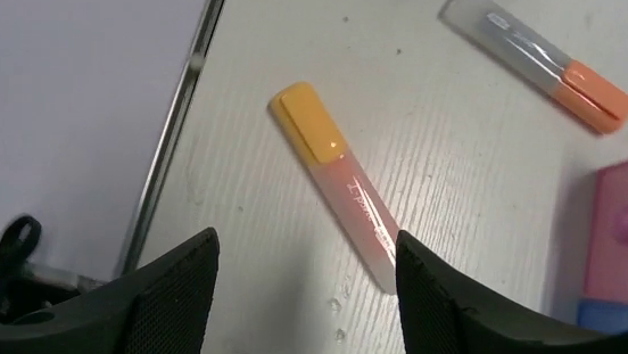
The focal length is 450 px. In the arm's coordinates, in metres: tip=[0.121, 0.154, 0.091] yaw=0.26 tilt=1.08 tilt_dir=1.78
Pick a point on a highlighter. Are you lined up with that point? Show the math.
Highlighter: pixel (312, 132)
Spot straight below the gripper: (295, 253)
Gap right in the image ≈ 0.006 m
Gap up in the image ≈ 0.058 m
Image right, in the arm's axes = (cos(yaw), sin(yaw)) = (cos(0.26), sin(0.26)) = (0.966, 0.257)
Image up, in the arm's axes = (-sin(yaw), cos(yaw)) = (-0.257, 0.966)
Move = gap right × image right + gap up × image up = 0.006 × (0.966, 0.257) + 0.058 × (-0.257, 0.966) = (-0.009, 0.058) m
Goal = tip + move = (0.121, 0.154) + (-0.009, 0.058) = (0.112, 0.212) m
Length of the move = √((-0.009)² + 0.058²) = 0.059 m
Lined up (within 0.02 m)? 0.059 ≥ 0.02, so no
